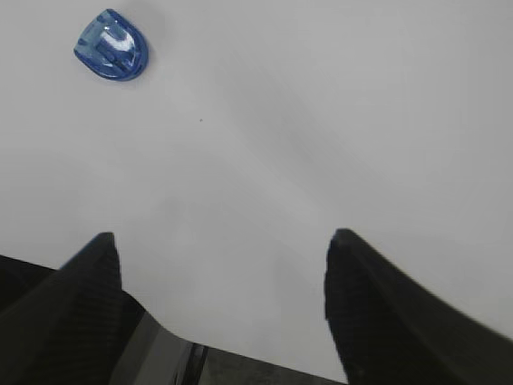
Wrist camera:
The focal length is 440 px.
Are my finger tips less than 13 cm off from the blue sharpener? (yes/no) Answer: No
